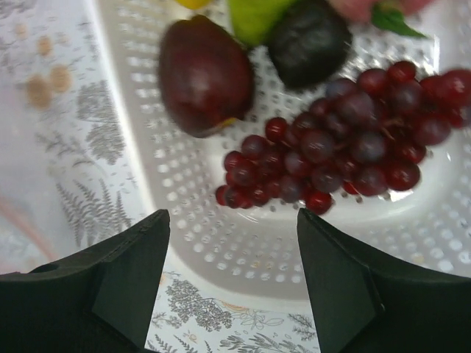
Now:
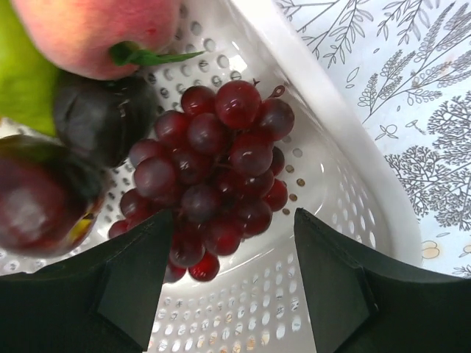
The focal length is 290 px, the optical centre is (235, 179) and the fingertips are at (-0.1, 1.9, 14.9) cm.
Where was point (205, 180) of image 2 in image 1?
[380, 131]
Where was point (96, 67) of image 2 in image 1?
[358, 3]
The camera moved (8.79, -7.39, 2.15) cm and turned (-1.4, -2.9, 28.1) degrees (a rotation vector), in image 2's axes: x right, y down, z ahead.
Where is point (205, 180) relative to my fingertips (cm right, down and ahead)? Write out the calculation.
In image 1: (380, 131)
Lens distortion: small
With the camera's turn undone = (380, 131) rotated by (1.4, 2.9, -28.1) degrees = (356, 54)
Disparity in x = 356 - 205 = 151 px
Pixels from centre = 356 - 235 = 121 px
Depth = (focal length × move right - pixels from centre × move ahead) / disparity = (290 × 8.79 - 121 × 2.15) / 151 = (2549.1 - 260.15) / 151 = 2288.95 / 151 = 15.2 cm
Right of the camera = (x - centre x) × depth / focal length = (205 - 235) × 15.2 / 290 = -1.6 cm
Down from the camera = (y - centre y) × depth / focal length = (180 - 179) × 15.2 / 290 = 0.1 cm
Offset = (right, down, depth) - fingertips = (-1.6, 0.1, 15.2) - (-0.1, 1.9, 14.9) = (-1.5, -1.8, 0.3) cm
Is that point where the fingertips would close? no
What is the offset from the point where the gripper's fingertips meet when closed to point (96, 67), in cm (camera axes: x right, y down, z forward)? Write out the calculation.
In image 1: (358, 3)
Lens distortion: small
With the camera's turn undone = (358, 3) rotated by (1.4, 2.9, -28.1) degrees = (274, -52)
Disparity in x = 274 - 96 = 178 px
Pixels from centre = 274 - 235 = 39 px
Depth = (focal length × move right - pixels from centre × move ahead) / disparity = (290 × 8.79 - 39 × 2.15) / 178 = (2549.1 - 83.85) / 178 = 2465.25 / 178 = 13.8 cm
Right of the camera ≈ -6.8 cm
Down from the camera ≈ -5.5 cm
Offset = (right, down, depth) - fingertips = (-6.8, -5.5, 13.8) - (-0.1, 1.9, 14.9) = (-6.7, -7.4, -1.1) cm
Is that point where the fingertips would close? no
